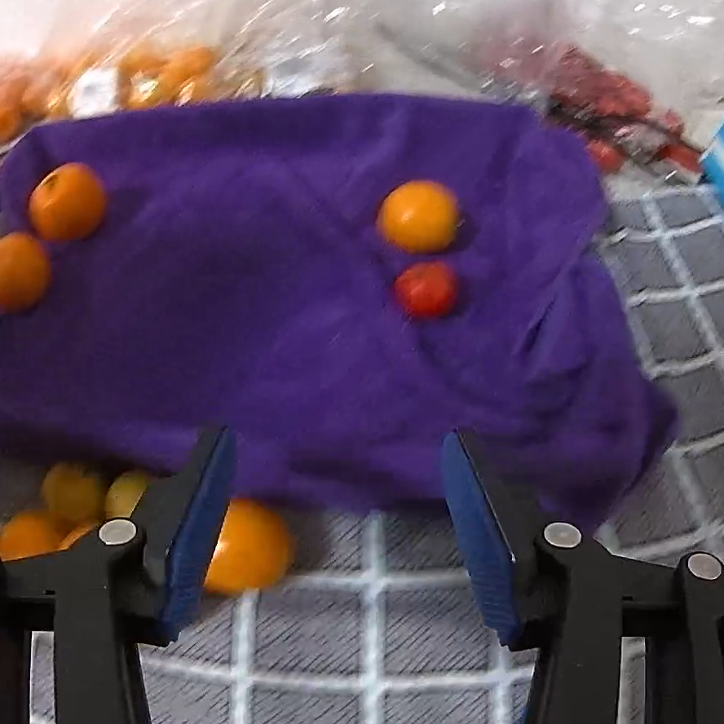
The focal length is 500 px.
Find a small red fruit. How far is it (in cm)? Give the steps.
Location: (430, 286)
Edges: (395, 290), (457, 290)
Size in pixels = 457 - 395 = 62 px
Actual size ≈ 2.5 cm
Depth = focal length * actual size / size in pixels = 500 * 2.5 / 62 = 20.2 cm
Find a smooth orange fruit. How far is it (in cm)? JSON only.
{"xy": [12, 275], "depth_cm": 20.9}
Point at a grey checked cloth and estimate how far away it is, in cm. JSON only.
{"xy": [352, 687], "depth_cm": 12.7}
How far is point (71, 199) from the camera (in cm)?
23.4
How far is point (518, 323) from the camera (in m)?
0.195
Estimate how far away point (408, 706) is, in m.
0.121
